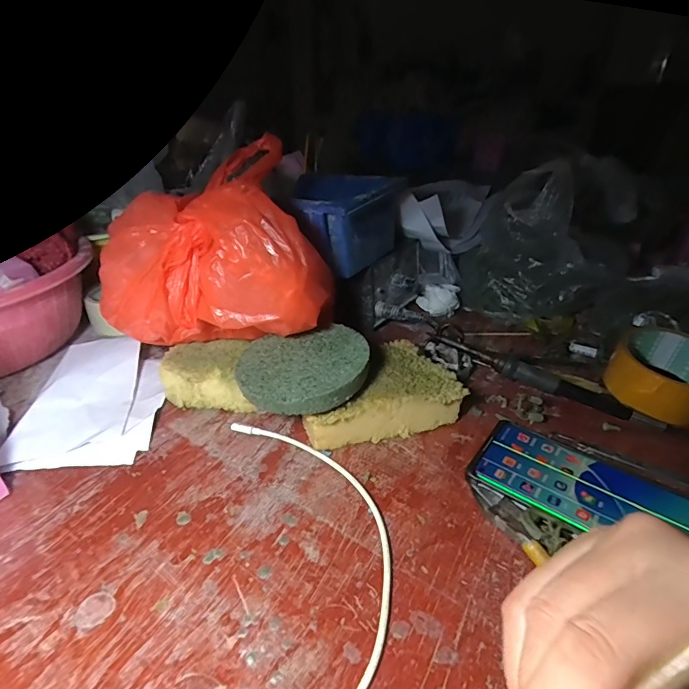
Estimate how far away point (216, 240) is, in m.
0.32
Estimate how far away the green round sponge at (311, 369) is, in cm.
34.9
